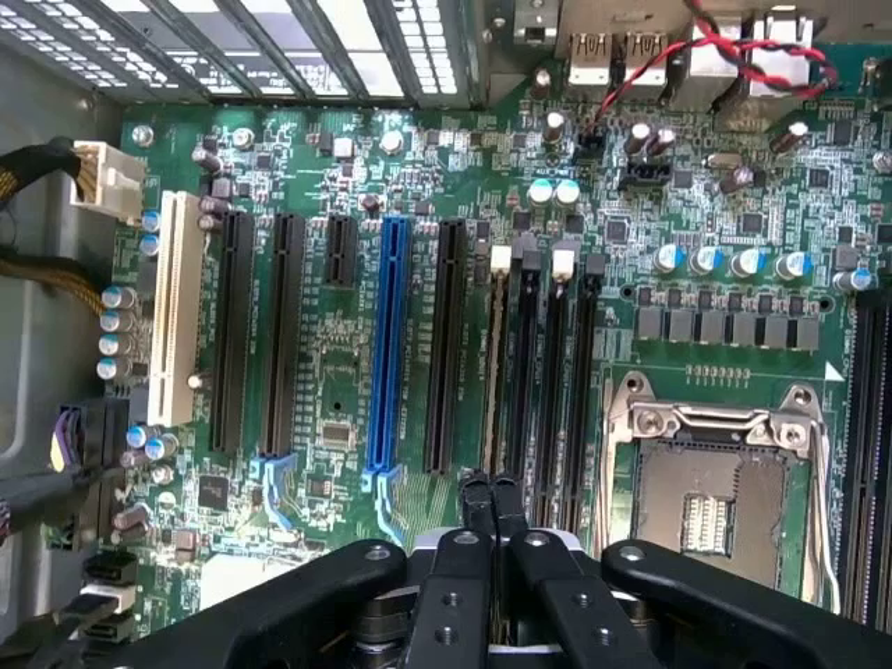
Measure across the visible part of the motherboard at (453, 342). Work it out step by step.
Real size ≈ 26.9 cm
Opposite edges: (128, 354), (854, 328)
Apparent size = √((854 - 128)² + (354 - 328)²) = 726 px
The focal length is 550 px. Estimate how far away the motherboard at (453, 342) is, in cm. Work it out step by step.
Depth = focal length · real size / apparent size = 550 · 26.9 / 726 = 20.4 cm
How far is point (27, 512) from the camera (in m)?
0.149
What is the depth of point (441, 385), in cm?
19.8
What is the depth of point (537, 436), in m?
0.197
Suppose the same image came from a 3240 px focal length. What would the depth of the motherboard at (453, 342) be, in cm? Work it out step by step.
Depth = focal length · real size / apparent size = 3240 · 26.9 / 726 = 120.0 cm
